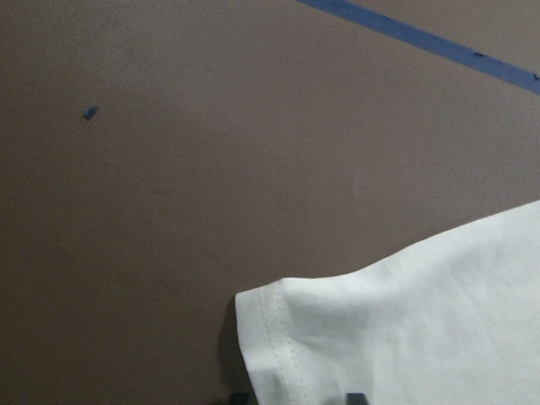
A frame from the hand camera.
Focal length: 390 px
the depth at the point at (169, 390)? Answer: 15.3 centimeters
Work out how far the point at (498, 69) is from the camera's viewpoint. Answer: 18.8 centimeters
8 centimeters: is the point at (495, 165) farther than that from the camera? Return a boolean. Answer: true
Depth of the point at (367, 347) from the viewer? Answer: 15.5 centimeters
